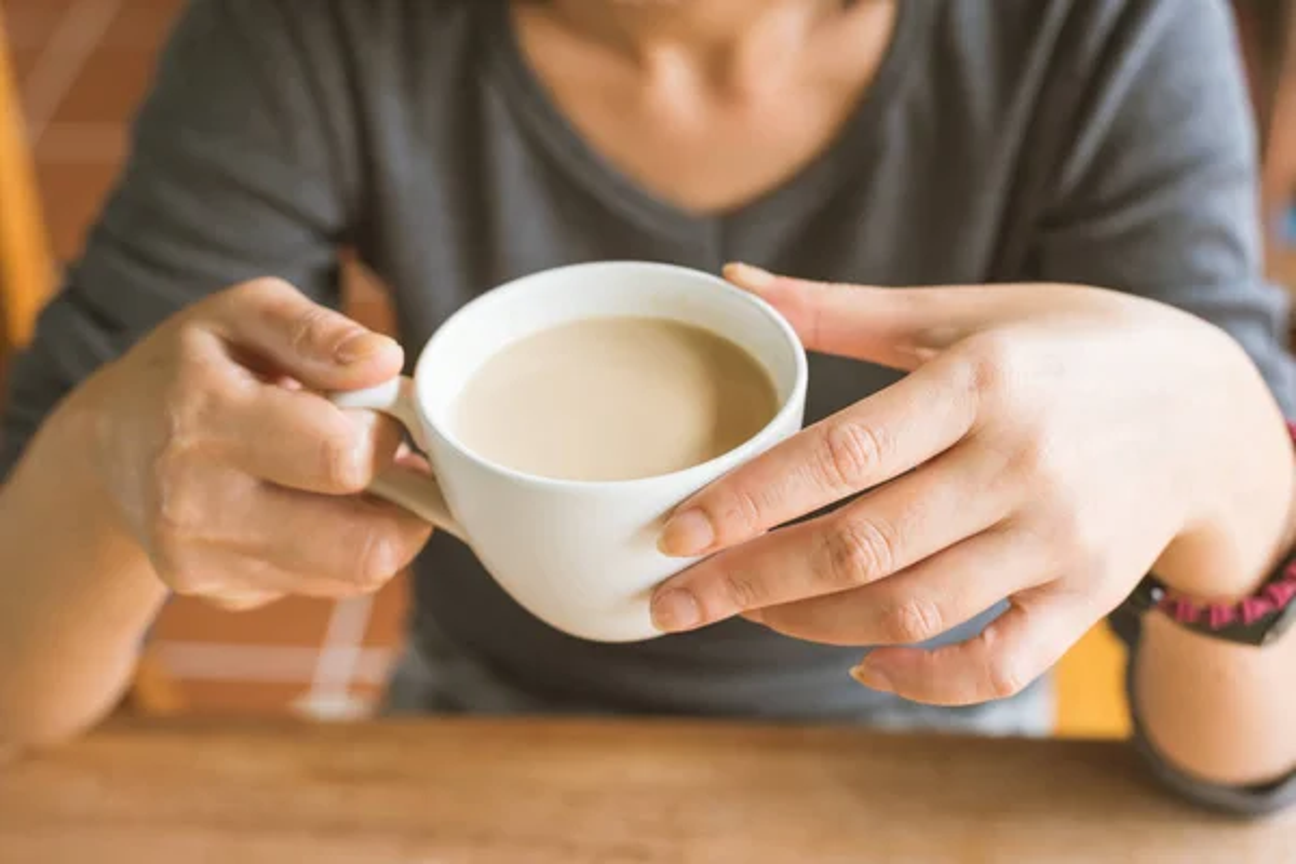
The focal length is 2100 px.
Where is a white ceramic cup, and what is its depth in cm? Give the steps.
Position in the image: (567, 517)
Opposite edges: (471, 547), (726, 284)
Span in pixels = √((726 − 471)² + (547 − 284)²) = 366 px
True span ≈ 9.3 cm
Distance = focal length × true span / span in pixels = 2100 × 9.3 / 366 = 53.4 cm
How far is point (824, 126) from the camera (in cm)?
73.2
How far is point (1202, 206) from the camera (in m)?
0.710
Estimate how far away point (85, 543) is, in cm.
66.4
